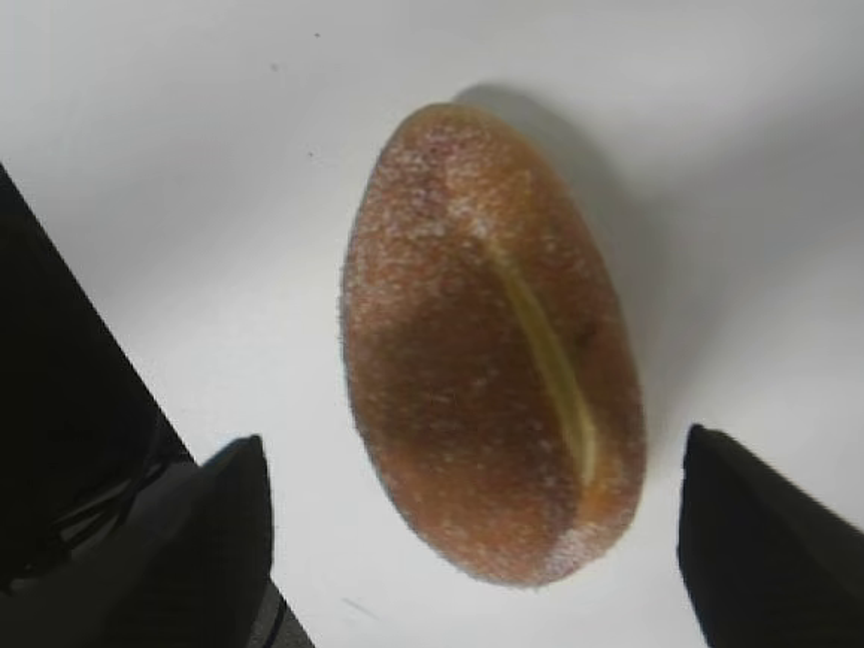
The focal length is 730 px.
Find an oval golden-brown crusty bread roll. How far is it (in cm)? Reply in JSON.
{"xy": [496, 394], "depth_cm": 13.8}
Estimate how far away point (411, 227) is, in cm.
13.7
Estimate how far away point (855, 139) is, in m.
0.168
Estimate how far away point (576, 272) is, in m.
0.136
